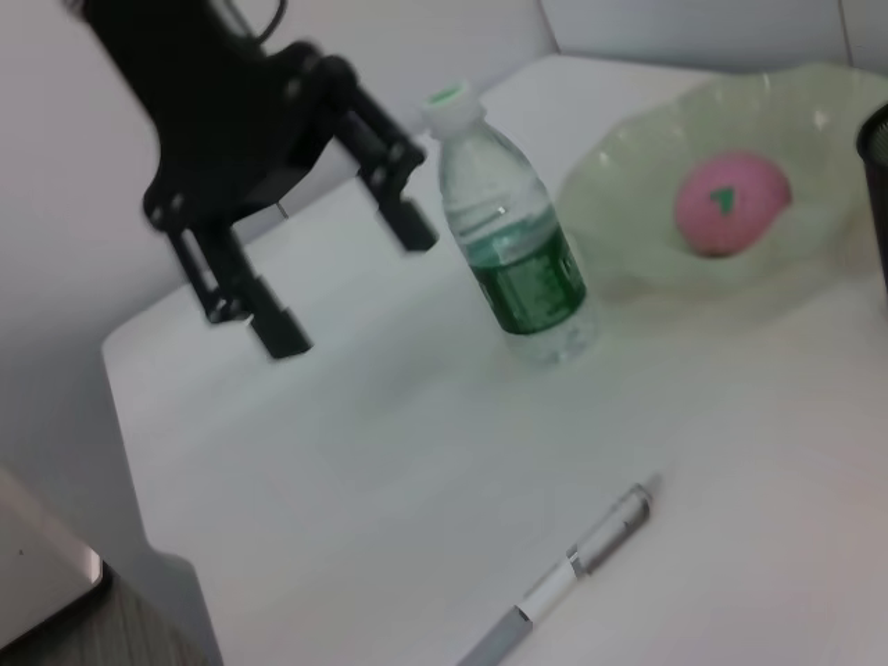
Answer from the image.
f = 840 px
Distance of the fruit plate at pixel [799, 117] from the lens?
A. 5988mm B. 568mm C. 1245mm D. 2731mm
B
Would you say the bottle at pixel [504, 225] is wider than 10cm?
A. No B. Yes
A
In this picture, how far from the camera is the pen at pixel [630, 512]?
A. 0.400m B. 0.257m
A
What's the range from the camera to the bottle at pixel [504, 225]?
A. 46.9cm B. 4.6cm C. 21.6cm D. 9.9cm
A
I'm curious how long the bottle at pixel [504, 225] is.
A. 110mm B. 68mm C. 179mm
C
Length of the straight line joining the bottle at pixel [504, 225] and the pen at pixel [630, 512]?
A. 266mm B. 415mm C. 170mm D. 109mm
C
